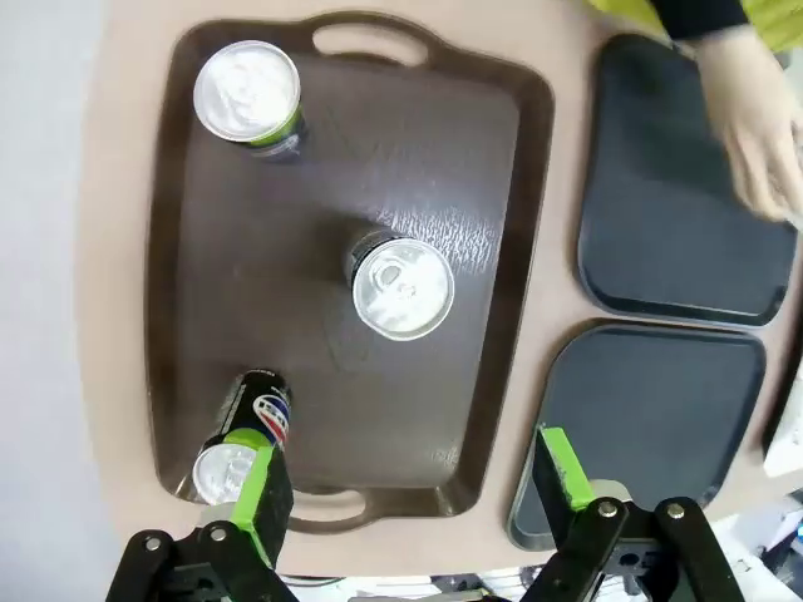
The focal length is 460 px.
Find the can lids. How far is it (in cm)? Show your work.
Location: (402, 286)
Edges: (391, 237), (415, 338)
Apparent size = √((415 - 391)² + (338 - 237)²) = 104 px
True size ≈ 5.2 cm
Depth = focal length × true size / apparent size = 460 × 5.2 / 104 = 23.0 cm
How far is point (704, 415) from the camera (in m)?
0.44
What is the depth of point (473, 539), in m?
0.43
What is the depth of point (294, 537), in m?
0.40
